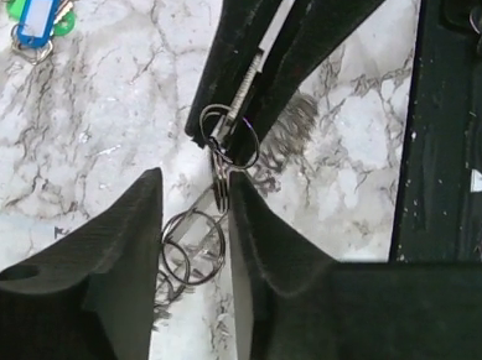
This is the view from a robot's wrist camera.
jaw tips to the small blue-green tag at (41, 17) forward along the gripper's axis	0.187 m
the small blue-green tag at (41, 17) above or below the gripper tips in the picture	above
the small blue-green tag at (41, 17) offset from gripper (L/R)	left 0.114 m
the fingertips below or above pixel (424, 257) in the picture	above
